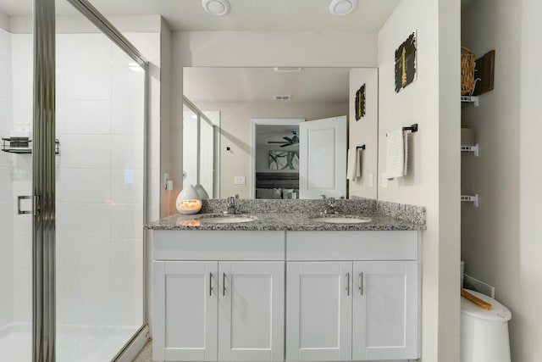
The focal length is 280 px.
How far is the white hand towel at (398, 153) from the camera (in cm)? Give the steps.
Edges: (398, 128), (396, 178)
Actual size ≈ 31.6 cm
Apparent size = sqrt((398 - 396)^2 + (178 - 128)^2) = 50 px
Depth = focal length * actual size / apparent size = 280 * 31.6 / 50 = 177.0 cm
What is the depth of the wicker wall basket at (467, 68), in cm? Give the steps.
Edges: (467, 48), (467, 95)
Actual size ≈ 27.2 cm
Apparent size = 95 - 48 = 47 px
Depth = focal length * actual size / apparent size = 280 * 27.2 / 47 = 162.0 cm
